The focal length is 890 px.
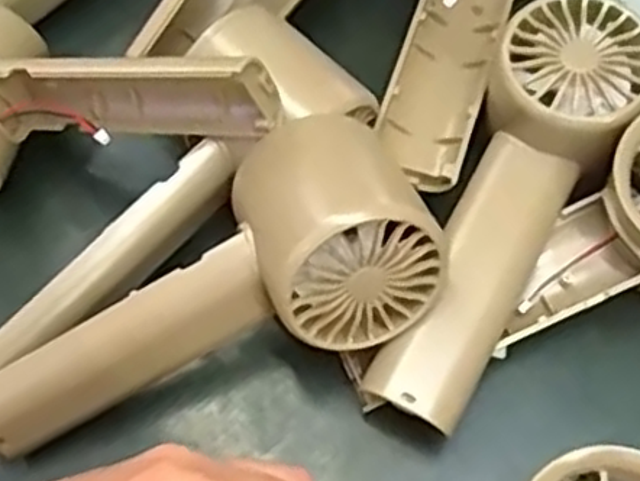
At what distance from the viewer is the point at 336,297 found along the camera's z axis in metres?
0.266

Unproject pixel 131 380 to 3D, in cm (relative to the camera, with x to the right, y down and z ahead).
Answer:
(-6.1, 4.5, 28.4)

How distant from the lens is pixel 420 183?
31.4 cm

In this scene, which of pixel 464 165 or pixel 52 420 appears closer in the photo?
pixel 52 420

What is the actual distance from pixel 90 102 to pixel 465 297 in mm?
149

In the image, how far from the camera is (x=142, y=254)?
0.995 feet

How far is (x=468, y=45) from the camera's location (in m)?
0.343

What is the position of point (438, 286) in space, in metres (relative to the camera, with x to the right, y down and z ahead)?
(0.037, 0.014, 0.275)

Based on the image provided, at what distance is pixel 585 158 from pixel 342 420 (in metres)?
0.122

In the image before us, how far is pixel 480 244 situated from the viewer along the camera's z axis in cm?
29.8

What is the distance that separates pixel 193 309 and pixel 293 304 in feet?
0.120

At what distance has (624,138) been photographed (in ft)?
0.936

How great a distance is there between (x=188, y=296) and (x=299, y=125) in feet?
0.212

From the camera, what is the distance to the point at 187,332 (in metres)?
0.281

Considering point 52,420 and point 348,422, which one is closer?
point 52,420

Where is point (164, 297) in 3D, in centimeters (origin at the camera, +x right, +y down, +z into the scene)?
(-4.9, 1.8, 27.8)

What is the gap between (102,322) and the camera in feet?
0.918

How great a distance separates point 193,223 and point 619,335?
157 millimetres

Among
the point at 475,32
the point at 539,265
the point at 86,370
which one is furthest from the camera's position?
the point at 475,32

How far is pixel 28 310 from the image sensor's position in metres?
0.287

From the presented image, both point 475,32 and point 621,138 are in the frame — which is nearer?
point 621,138

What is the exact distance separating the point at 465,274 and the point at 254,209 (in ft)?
0.243

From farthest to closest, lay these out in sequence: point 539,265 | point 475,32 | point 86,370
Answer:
point 475,32 → point 539,265 → point 86,370
